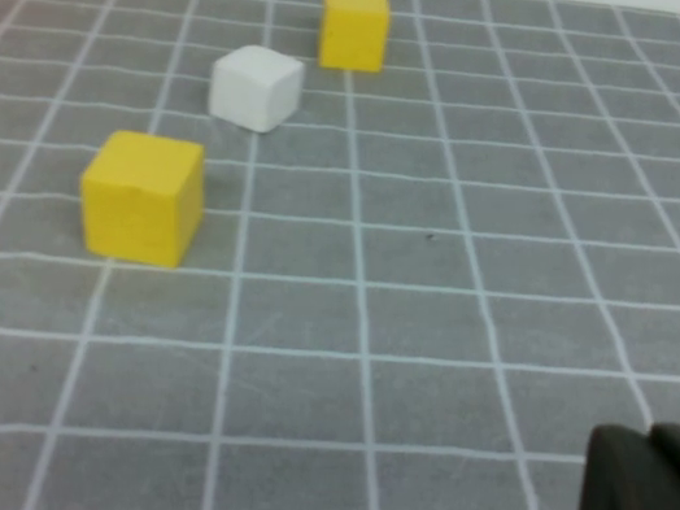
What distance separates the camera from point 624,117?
449 millimetres

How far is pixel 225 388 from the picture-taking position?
0.255 metres

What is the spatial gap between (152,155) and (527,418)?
162 mm

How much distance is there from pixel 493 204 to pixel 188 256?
0.145m

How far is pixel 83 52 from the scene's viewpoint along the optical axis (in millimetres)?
411

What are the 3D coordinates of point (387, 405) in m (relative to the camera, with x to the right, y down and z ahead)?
(0.016, 0.050, 0.261)

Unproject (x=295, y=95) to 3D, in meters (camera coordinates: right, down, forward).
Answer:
(-0.022, -0.079, 0.386)

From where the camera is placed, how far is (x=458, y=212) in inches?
13.87

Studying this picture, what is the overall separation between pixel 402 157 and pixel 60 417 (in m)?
0.208

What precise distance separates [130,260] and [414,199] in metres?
0.132

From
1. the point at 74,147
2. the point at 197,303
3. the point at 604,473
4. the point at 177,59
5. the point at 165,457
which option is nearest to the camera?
the point at 604,473

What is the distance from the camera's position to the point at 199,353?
0.865ft

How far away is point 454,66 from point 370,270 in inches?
7.90

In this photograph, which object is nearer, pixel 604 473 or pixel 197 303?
pixel 604 473

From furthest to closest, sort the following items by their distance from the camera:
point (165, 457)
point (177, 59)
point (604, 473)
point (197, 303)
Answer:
point (177, 59)
point (197, 303)
point (165, 457)
point (604, 473)

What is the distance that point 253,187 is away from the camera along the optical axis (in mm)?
340

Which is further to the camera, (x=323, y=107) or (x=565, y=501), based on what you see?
(x=323, y=107)

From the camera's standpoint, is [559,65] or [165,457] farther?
[559,65]

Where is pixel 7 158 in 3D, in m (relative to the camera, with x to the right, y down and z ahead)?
(-0.140, -0.041, 0.329)

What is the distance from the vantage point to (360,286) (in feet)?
0.995

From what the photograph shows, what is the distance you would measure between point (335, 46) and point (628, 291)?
207 millimetres

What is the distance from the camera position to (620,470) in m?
0.099

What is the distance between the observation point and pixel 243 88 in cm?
36.6
